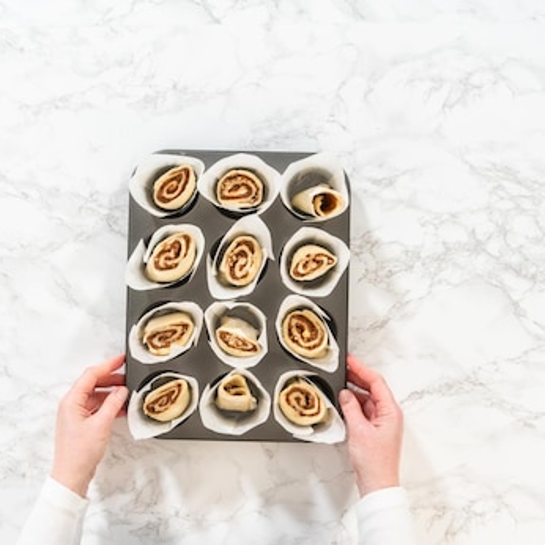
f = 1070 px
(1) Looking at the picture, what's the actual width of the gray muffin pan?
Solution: About 0.27 m, judging by the image.
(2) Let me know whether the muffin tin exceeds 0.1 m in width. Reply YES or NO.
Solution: YES
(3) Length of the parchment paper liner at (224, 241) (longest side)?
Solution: It's 0.11 m long.
